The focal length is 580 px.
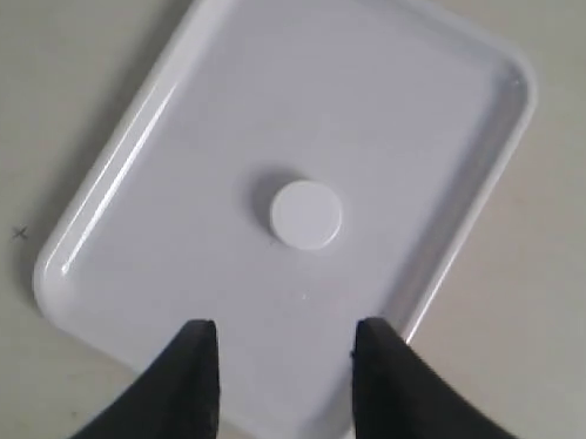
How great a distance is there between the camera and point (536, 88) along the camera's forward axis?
0.334m

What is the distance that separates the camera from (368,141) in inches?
13.03

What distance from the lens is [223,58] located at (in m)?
0.332

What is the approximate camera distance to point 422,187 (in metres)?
0.330

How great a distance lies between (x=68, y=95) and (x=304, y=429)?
0.228 meters

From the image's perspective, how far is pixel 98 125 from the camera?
1.073 ft

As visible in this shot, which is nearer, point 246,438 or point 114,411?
point 114,411

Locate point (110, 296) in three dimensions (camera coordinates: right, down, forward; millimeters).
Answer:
(-101, 42, 321)

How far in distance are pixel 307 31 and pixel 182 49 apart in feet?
0.238

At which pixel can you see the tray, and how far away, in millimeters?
[377,83], 333 millimeters

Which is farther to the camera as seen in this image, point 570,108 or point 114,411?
point 570,108

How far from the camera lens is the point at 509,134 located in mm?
331

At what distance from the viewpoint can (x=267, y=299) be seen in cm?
32.4

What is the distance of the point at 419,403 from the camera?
0.280 feet

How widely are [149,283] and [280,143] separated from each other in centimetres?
10.7

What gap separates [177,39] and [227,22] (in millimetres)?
31

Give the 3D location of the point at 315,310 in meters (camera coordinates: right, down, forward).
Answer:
(0.012, 0.051, 0.324)
